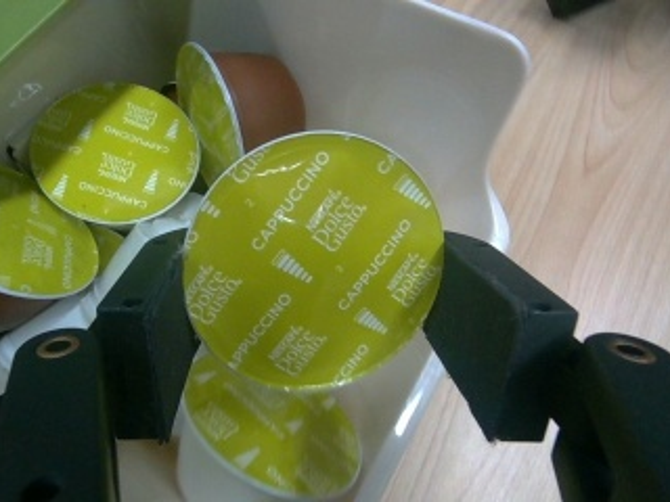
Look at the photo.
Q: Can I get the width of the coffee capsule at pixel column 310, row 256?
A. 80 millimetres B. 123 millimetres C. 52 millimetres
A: C.
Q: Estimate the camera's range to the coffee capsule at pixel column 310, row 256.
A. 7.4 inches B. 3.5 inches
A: B.
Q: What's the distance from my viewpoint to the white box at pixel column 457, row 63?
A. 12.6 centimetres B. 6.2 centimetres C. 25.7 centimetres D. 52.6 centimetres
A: A.
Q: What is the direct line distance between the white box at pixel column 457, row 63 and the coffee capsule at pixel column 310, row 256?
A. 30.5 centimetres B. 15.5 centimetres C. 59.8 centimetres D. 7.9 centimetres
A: D.
